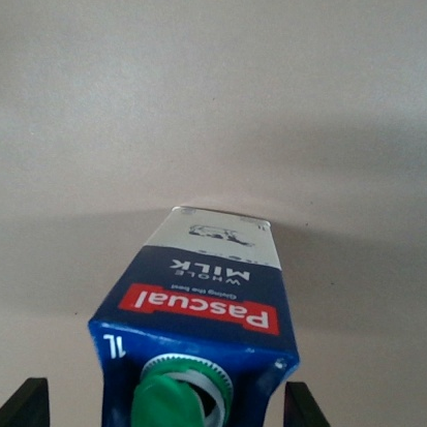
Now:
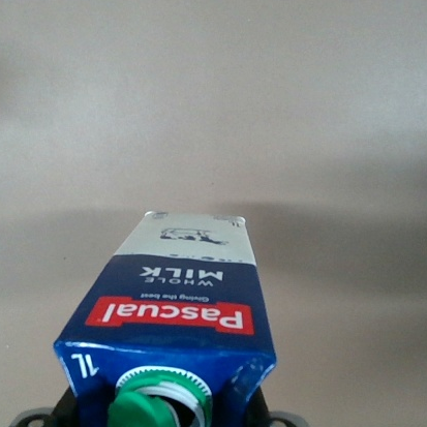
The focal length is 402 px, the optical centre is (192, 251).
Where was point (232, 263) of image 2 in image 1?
moved
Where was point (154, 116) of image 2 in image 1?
[225, 115]
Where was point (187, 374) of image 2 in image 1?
moved
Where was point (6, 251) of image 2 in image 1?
out of view
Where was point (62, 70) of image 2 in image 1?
[83, 35]
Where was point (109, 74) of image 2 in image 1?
[157, 45]
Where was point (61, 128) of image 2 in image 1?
[78, 127]
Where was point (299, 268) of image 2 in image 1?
[421, 354]
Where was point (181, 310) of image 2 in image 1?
moved
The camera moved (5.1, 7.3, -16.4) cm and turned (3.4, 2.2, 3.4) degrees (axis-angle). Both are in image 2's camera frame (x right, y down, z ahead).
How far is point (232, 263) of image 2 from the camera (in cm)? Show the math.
Same point in image 1: it moved, so can't triangulate
Depth by eye ≈ 19.8 cm
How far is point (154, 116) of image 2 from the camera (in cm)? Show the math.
Same point in image 1: (225, 115)
Lens distortion: small
Corrected for the turn = (225, 115) rotated by (-3.4, -2.2, -3.4) degrees = (202, 140)
Parallax in x = 202 − 154 = 48 px
Pixels from centre = 202 − 192 = 10 px
Depth = (focal length × move right − pixels from centre × move ahead) ÷ parallax = (402 × 5.1 − 10 × (-16.4)) ÷ 48 = (2050.2 − (-164)) ÷ 48 = 2214.2 ÷ 48 = 46.1 cm
